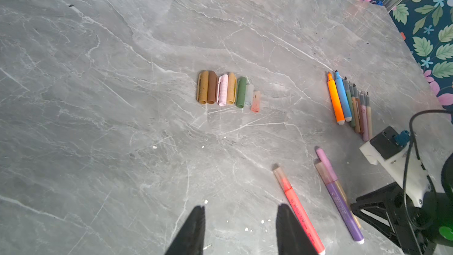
Compute the distance along the gripper's forward axis from the finger tips to the orange pen located at <334, 96>. Report lengths in millimetres. Digits only. 349
camera to the pale pinkish pen cap located at <324, 159> distance pls
Report lengths in millimetres. Digits only. 378
so is the pale pinkish pen cap located at <324, 159> left of the tool tip or what
(yes/no) No.
Sideways distance, fingertips to the orange pen located at <334, 96> in millimetres? right by 211
